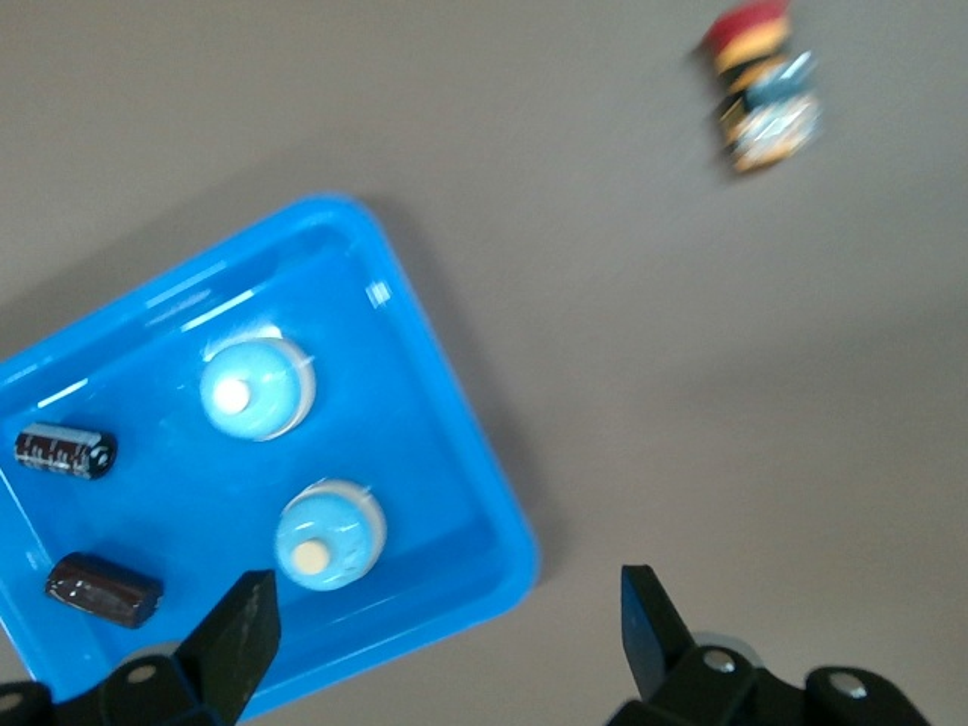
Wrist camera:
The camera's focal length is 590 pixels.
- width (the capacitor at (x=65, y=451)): 1 inch
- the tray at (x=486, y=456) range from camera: 13 inches
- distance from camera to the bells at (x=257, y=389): 13 inches
